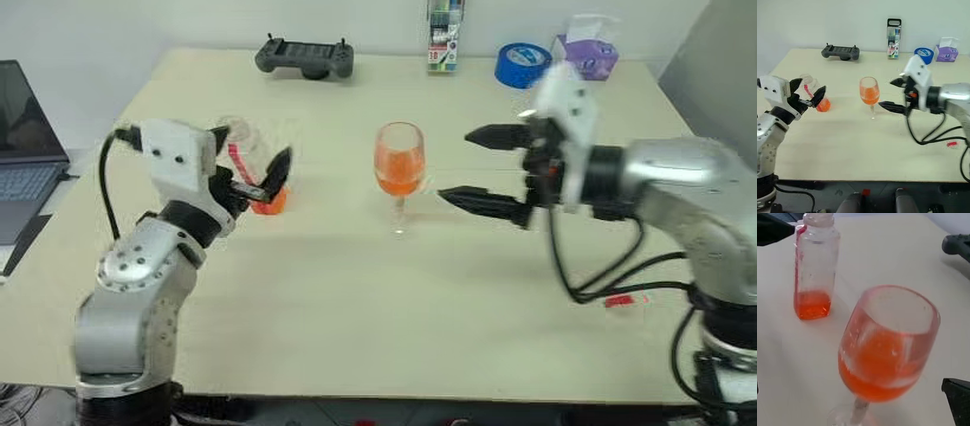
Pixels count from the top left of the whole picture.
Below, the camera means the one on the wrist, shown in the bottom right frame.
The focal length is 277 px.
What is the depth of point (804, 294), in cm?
40.4
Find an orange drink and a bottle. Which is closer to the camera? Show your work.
Orange drink: at (877, 378), depth ≈ 21.0 cm
Bottle: at (815, 265), depth ≈ 37.0 cm
Compare the depths: 21.0 < 37.0
Answer: orange drink
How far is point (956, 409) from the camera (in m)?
0.095
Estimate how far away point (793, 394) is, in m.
0.343
